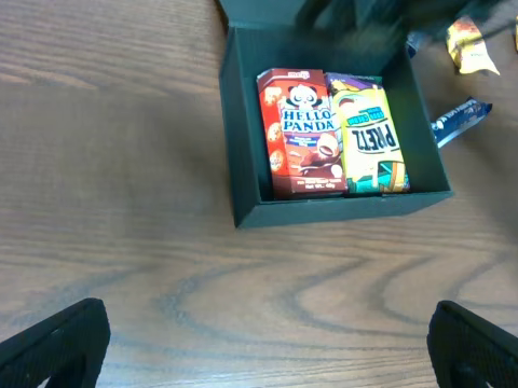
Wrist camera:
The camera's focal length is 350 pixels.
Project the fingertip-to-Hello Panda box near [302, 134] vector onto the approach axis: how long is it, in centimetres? 27.1
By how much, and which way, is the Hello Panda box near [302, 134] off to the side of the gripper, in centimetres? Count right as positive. +3.6
